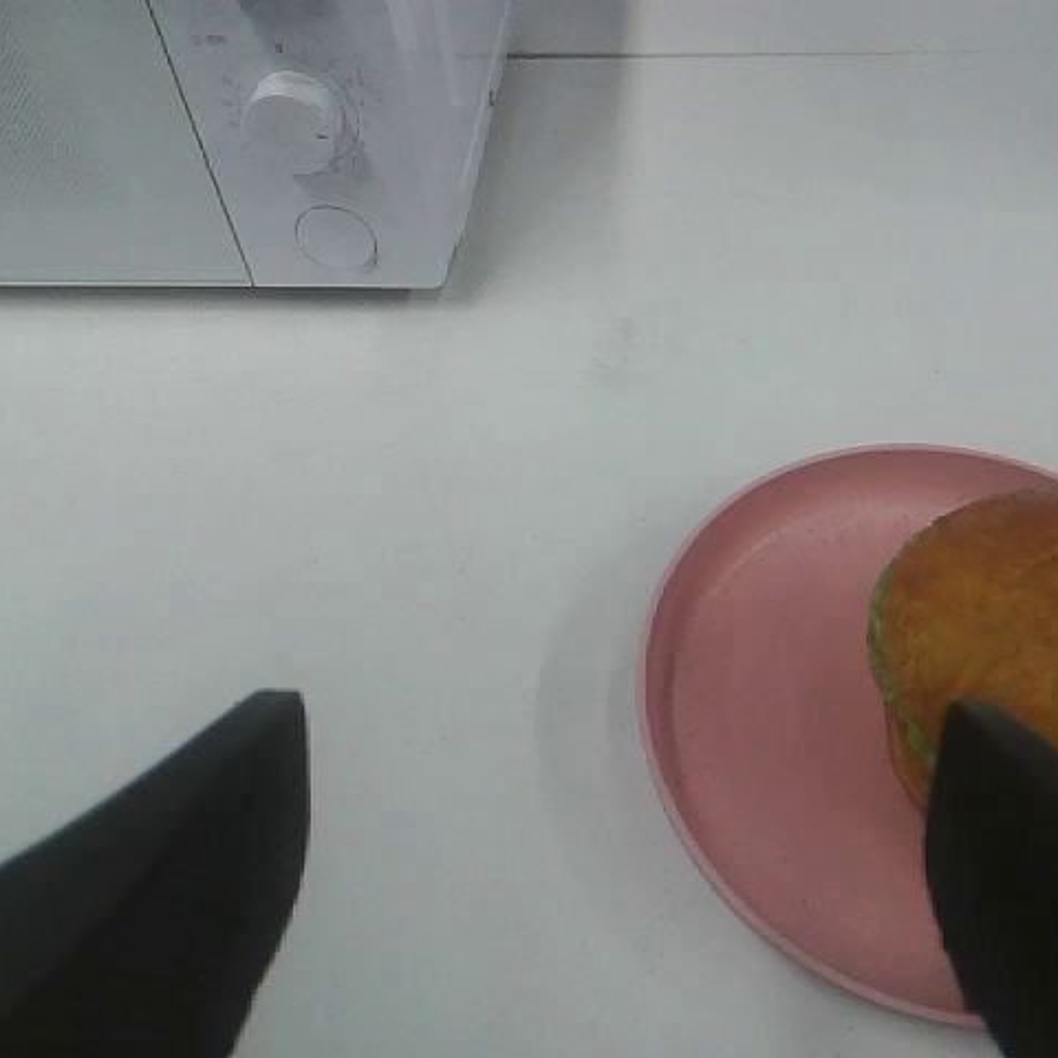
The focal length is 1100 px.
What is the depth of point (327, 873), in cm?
35.2
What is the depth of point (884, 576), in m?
0.33
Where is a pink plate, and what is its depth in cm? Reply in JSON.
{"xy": [792, 814], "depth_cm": 35.2}
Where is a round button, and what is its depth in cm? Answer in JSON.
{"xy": [336, 236], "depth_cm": 50.1}
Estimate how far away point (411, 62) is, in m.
0.45
